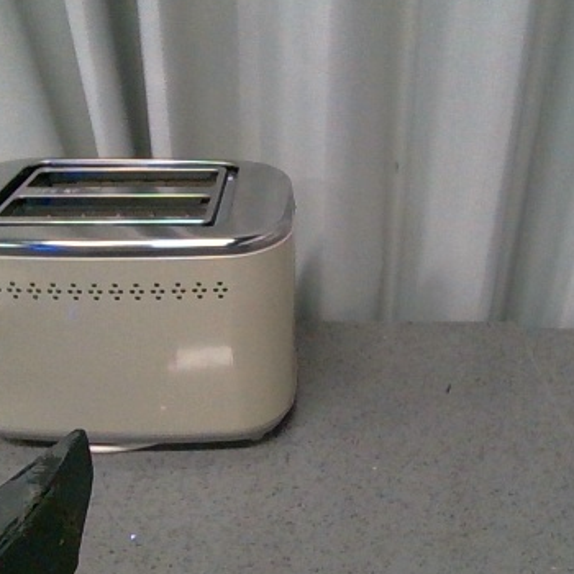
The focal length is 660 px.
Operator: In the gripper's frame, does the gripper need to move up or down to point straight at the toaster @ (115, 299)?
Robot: down
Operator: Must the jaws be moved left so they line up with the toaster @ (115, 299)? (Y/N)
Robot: Y
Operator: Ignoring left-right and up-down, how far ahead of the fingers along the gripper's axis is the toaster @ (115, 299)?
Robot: 28.7 centimeters
